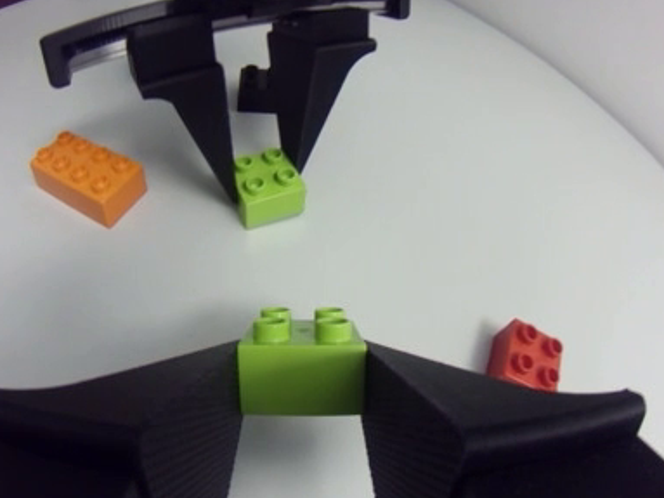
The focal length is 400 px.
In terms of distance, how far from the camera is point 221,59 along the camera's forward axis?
0.294m

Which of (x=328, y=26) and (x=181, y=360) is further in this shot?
(x=328, y=26)

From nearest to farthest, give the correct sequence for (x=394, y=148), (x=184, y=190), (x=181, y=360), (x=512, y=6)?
(x=181, y=360)
(x=184, y=190)
(x=394, y=148)
(x=512, y=6)

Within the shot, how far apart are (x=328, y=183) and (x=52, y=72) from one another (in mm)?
156

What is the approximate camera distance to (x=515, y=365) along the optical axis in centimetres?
15.3

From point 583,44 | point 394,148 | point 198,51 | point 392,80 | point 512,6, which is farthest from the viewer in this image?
point 512,6

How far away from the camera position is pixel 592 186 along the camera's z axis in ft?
1.007

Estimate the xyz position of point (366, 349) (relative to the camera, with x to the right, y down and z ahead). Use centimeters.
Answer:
(0.9, 2.5, 9.7)

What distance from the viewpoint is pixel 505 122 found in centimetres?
33.3

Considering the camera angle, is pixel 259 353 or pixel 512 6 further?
pixel 512 6

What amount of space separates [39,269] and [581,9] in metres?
0.730

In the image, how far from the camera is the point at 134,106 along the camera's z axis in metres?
0.236

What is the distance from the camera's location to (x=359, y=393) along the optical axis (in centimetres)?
9.7

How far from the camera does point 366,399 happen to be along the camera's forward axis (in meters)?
0.095

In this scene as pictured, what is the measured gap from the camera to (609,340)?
200mm

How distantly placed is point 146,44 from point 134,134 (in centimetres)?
12.3

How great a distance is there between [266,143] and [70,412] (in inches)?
8.40

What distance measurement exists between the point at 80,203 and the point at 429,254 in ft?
0.601

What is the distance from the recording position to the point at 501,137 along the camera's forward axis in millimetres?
312

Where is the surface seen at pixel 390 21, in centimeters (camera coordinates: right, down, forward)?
(8.0, -29.4, 44.9)

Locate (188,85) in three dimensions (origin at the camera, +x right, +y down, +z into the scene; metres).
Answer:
(-0.050, -0.058, 0.125)

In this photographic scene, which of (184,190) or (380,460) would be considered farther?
(184,190)

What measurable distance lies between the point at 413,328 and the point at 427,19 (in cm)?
49.7
